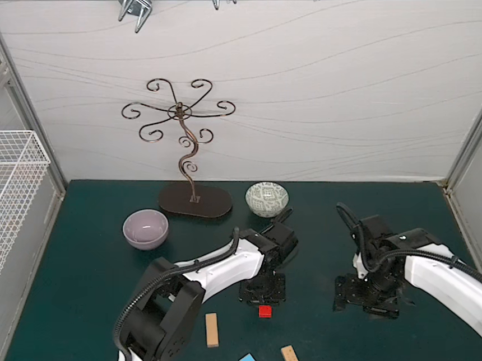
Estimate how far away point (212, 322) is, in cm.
94.1
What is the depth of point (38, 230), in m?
1.173
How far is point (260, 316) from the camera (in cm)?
96.4
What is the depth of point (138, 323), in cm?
58.1
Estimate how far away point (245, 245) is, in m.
0.724
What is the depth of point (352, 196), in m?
1.208
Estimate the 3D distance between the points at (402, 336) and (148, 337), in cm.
62.0
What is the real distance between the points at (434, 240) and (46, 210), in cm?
104.5
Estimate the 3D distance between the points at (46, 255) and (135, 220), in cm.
25.8
